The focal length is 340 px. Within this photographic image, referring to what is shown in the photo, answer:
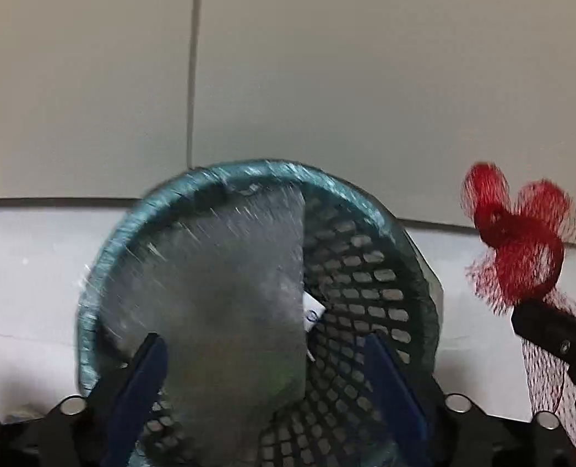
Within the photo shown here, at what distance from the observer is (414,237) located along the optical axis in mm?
567

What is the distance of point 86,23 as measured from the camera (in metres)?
0.139

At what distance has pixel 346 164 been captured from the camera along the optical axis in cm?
31.7

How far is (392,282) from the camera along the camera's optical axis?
0.292 metres

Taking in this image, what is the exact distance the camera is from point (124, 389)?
7.4cm

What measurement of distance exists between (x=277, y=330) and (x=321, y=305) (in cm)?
7.1

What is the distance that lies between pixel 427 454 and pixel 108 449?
0.074 m

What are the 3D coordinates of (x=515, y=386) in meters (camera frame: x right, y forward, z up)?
(0.492, 0.546, -0.312)

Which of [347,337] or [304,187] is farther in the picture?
[347,337]

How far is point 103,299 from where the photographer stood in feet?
0.678

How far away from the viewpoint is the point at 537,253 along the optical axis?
11.6cm

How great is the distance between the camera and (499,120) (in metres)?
0.230

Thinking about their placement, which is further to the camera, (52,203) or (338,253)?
(52,203)

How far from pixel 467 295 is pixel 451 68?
0.498 meters

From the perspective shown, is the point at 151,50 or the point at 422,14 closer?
the point at 422,14

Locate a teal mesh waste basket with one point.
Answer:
(356, 280)

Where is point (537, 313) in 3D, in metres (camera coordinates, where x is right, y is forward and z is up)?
(0.111, 0.117, -0.033)

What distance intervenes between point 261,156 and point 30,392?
46.0 centimetres
